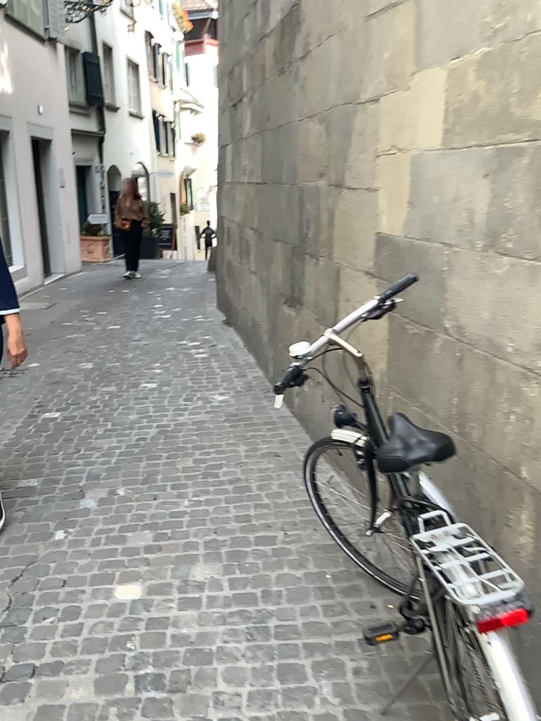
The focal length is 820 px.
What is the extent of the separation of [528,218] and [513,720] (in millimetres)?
1295

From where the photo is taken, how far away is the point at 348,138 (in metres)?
3.75

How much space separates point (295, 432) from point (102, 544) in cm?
149

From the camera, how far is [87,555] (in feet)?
10.7

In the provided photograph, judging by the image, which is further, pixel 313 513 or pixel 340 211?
pixel 340 211

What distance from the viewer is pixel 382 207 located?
129 inches

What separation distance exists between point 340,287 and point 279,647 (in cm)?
183

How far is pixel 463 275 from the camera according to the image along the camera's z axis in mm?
2617

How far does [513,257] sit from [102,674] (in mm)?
1723

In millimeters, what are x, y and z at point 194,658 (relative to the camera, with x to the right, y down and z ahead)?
(-235, 932, 2525)

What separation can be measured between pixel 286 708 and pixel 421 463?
96 cm

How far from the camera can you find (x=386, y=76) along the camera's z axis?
3.24 m

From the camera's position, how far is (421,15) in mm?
2925

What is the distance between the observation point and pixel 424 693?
7.53ft

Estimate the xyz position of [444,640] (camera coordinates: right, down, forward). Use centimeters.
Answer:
(38, 61, 178)

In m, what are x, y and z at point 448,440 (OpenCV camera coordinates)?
(0.39, 0.18, 1.82)

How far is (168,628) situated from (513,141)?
1.84 meters

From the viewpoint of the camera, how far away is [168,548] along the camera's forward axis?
328cm

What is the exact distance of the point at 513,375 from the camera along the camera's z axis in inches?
90.9
